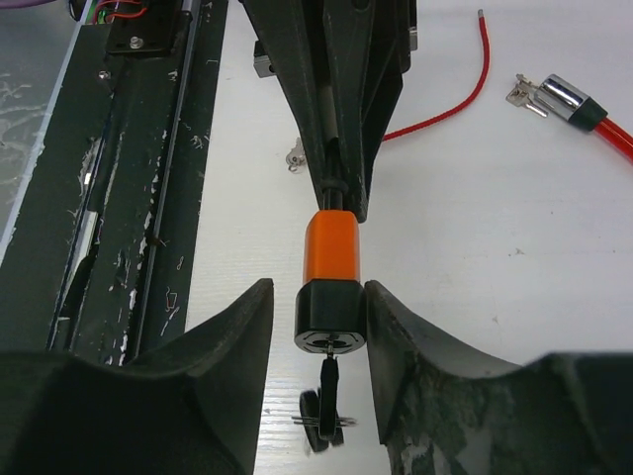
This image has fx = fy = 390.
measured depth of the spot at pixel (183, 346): 8 cm
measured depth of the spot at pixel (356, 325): 12 cm
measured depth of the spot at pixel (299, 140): 36 cm
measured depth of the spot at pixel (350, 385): 28 cm
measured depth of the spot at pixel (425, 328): 10 cm
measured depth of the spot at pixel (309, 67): 14 cm
